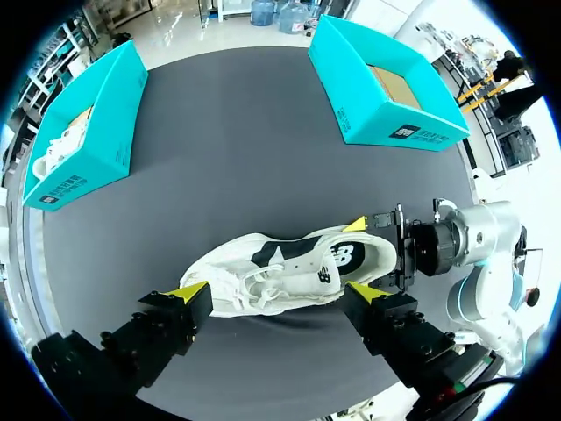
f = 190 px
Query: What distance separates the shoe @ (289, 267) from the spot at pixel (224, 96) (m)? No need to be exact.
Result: 0.33m
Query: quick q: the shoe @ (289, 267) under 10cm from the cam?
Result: no
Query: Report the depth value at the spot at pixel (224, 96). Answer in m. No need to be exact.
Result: 0.30m
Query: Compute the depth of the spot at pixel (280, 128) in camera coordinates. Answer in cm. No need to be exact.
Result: 31cm
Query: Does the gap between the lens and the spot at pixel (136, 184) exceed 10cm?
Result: yes
